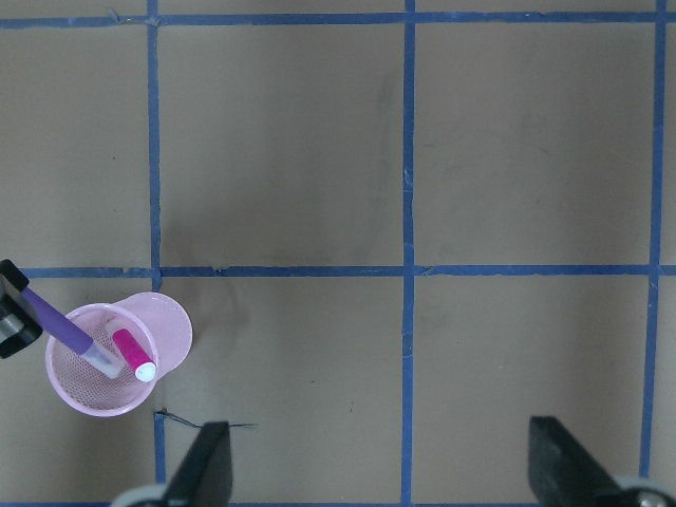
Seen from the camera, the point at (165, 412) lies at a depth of 49.0 cm.
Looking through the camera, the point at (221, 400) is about 48.9 cm away.
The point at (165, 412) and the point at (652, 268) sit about 50.0 cm from each other.
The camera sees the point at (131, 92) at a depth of 46.9 cm.
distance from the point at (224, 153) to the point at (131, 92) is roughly 10.6 cm
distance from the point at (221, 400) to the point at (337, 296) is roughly 15.6 cm
